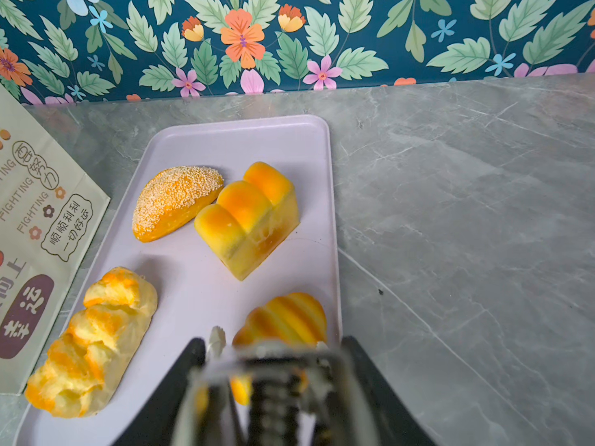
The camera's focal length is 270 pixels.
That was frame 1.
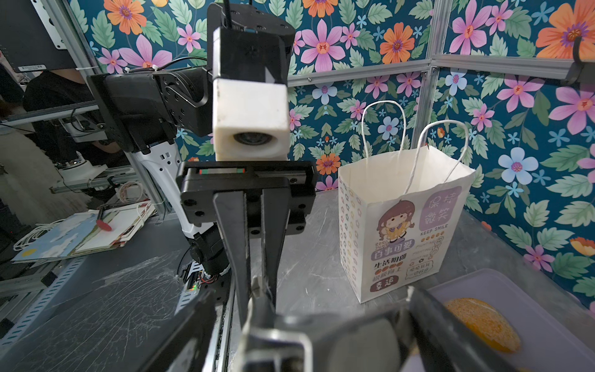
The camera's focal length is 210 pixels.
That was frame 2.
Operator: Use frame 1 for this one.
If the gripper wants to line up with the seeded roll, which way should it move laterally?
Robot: left
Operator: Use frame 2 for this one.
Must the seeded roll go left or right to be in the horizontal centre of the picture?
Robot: left
